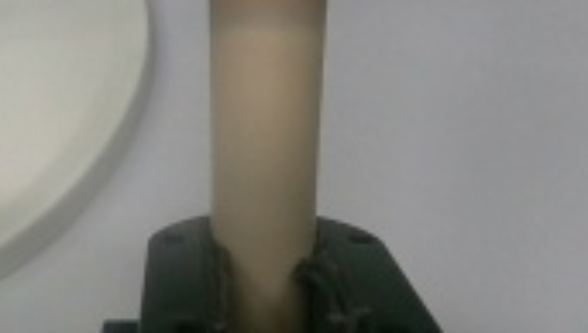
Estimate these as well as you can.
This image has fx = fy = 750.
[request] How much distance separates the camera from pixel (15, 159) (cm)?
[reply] 21.7 centimeters
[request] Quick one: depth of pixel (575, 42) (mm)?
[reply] 274 millimeters
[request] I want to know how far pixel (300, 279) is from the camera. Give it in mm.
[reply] 93 millimeters
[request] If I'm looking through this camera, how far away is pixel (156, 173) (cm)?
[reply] 23.0 centimeters
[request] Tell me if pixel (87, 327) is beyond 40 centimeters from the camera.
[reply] No
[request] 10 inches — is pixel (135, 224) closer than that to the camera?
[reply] Yes
